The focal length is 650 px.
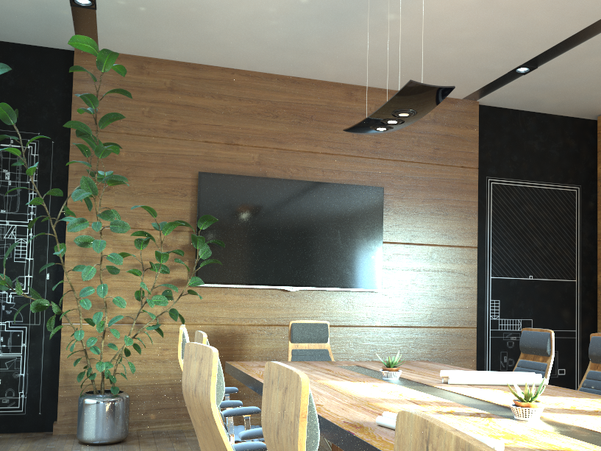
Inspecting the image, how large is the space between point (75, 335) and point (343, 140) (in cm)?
344

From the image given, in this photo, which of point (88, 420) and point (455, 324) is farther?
point (455, 324)

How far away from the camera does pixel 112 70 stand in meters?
6.63

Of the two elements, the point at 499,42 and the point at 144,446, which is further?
the point at 499,42

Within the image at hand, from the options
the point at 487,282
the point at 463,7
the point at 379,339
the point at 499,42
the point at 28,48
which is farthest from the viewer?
the point at 487,282

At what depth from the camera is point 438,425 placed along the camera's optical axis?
2.76ft

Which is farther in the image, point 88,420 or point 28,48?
point 28,48

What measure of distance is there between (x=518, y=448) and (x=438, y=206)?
5.44 meters

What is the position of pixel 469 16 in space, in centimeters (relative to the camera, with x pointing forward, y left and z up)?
(553, -142, 175)

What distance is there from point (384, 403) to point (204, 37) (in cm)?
423

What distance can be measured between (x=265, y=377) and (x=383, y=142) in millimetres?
5818

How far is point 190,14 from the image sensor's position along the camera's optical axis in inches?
225

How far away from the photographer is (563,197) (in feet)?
26.4

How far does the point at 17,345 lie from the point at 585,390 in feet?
16.4

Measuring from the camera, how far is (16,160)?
6.39 meters

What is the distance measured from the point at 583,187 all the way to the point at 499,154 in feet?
4.15

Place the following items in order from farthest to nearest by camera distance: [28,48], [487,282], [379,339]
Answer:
[487,282] > [379,339] > [28,48]

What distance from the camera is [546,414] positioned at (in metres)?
2.89

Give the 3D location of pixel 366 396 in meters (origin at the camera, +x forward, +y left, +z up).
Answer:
(3.36, -0.35, -0.90)

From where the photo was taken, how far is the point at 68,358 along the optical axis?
245 inches

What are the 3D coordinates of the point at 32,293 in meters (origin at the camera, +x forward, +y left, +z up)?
(6.02, 2.43, -0.63)

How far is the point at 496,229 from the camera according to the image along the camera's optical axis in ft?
25.4

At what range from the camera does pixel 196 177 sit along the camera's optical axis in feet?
22.1
